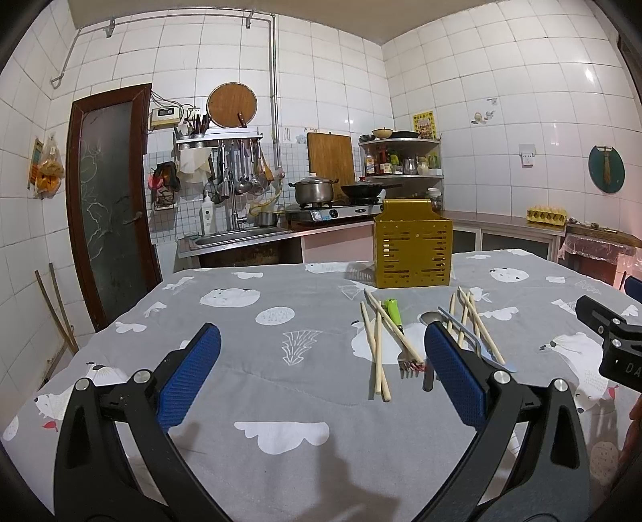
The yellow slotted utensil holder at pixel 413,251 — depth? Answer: 44.7 centimetres.
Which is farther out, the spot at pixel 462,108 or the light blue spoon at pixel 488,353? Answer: The spot at pixel 462,108.
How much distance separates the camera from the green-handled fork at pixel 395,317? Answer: 33.8 centimetres.
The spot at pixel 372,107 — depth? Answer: 211.5 centimetres.
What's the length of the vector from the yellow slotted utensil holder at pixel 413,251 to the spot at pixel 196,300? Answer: 42.7 centimetres.
